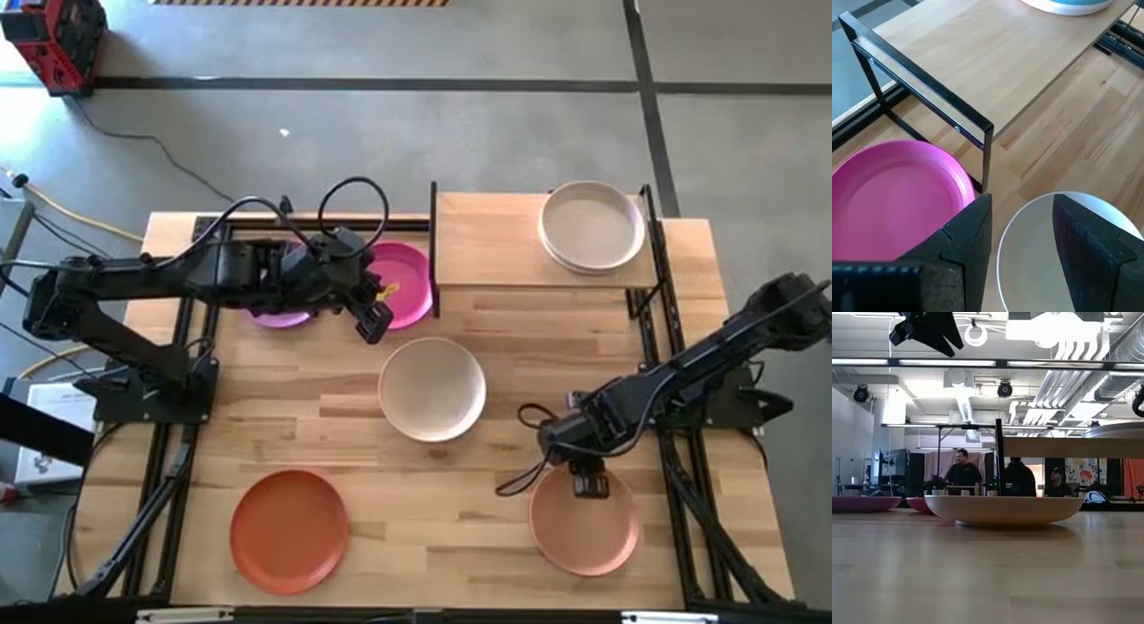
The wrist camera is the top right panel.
Laterally, the magenta plate at <886, 204> lies away from the gripper tips by 0.163 metres to the left.
In this image, the depth of the magenta plate at <886, 204> is roughly 0.374 metres.
